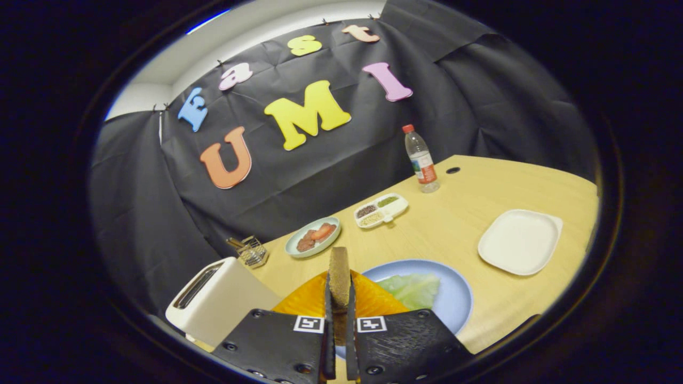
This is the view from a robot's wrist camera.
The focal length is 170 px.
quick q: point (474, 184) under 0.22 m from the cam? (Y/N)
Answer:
N.
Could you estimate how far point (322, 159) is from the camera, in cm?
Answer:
77.3 cm or so.
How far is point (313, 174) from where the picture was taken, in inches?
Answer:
30.7 in.
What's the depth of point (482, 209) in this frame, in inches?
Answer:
Maybe 11.3 in.
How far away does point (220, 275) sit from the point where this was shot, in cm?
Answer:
Roughly 15.6 cm from the viewpoint.
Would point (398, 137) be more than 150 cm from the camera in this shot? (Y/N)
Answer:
N.
